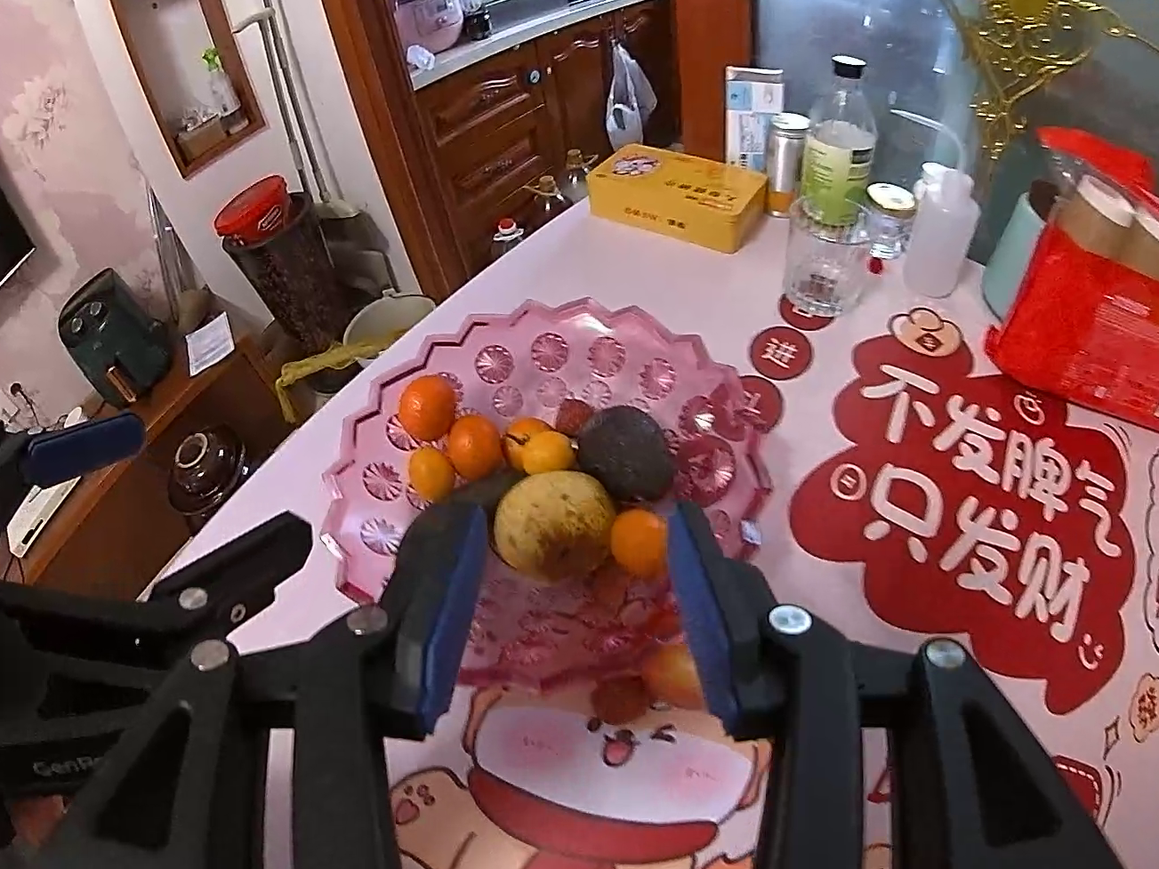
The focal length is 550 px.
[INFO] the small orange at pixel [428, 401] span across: 3.9 cm
